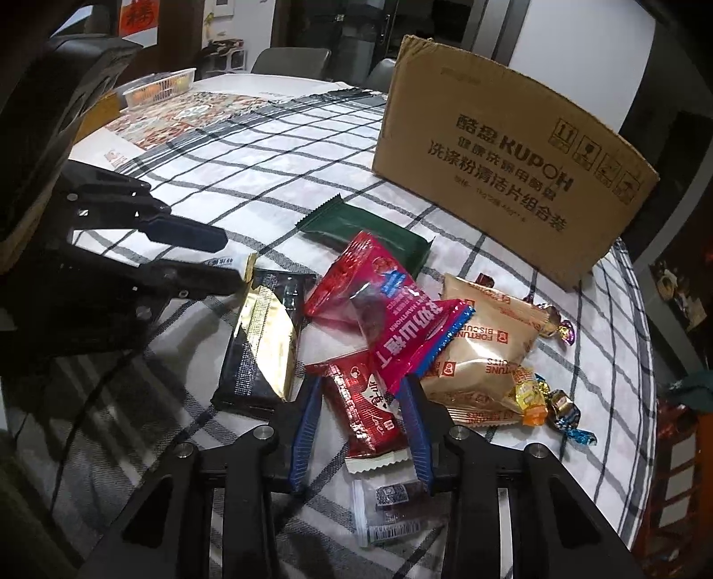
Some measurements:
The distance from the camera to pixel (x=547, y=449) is 6cm.
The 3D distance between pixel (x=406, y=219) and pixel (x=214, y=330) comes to 17cm.
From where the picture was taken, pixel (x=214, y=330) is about 14cm away.
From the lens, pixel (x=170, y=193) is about 21cm away.
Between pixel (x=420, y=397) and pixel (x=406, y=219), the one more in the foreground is pixel (x=420, y=397).
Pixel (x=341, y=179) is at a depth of 25cm.
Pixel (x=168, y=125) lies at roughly 33cm from the camera.
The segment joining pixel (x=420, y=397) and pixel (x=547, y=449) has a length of 5cm.
